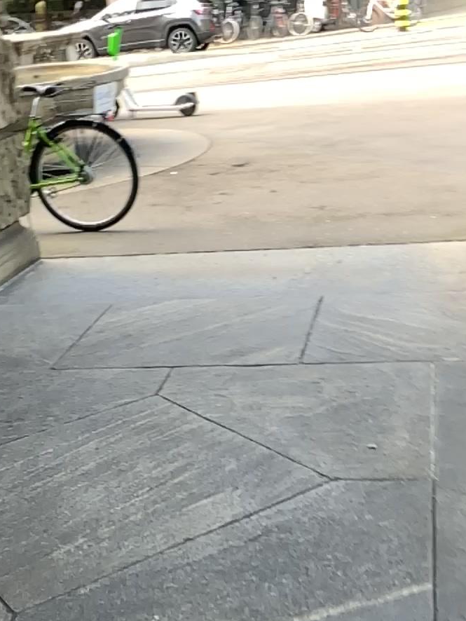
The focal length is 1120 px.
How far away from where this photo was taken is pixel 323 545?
2.87 m

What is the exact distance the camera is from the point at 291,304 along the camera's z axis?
4.92m

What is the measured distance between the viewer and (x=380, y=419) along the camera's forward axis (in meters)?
3.61

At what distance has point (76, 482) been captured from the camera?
3.36 metres

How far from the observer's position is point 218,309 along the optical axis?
4918mm

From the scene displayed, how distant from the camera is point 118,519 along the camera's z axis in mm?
3109

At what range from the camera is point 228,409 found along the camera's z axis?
3795 mm
